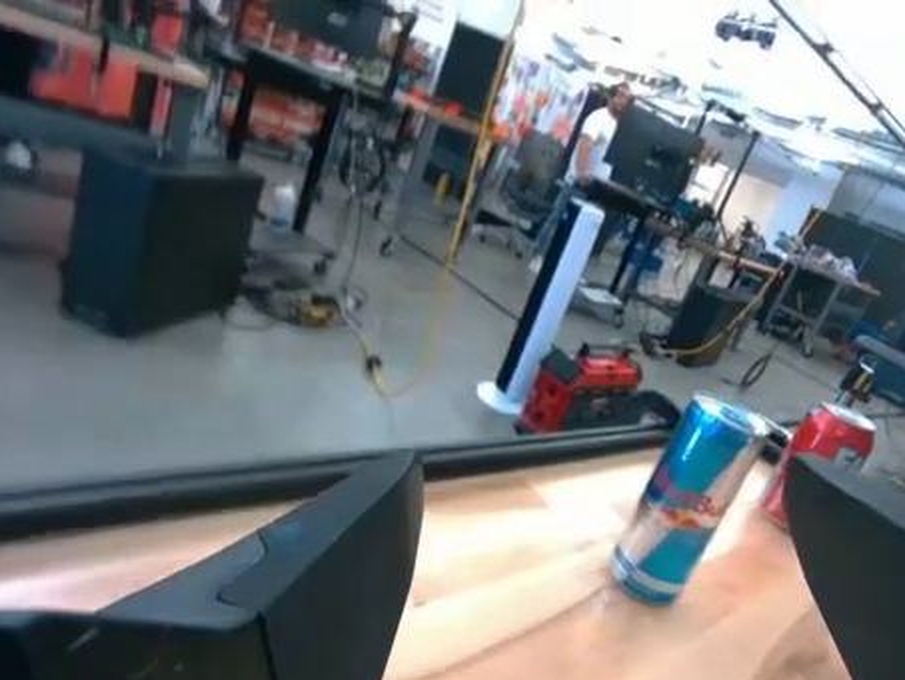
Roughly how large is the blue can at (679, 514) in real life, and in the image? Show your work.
Physical size ≈ 13.9 cm
Edges: (636, 597), (736, 406)
Apparent size = √((736 - 636)² + (597 - 406)²) = 216 px
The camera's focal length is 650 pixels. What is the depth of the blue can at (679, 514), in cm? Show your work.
Depth = focal length × physical size / apparent size = 650 × 13.9 / 216 = 41.8 cm
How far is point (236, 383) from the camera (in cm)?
202.6
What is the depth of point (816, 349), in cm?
490.1
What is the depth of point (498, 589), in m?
0.374
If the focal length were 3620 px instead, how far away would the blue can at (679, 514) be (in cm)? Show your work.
Depth = focal length × physical size / apparent size = 3620 × 13.9 / 216 = 233.0 cm
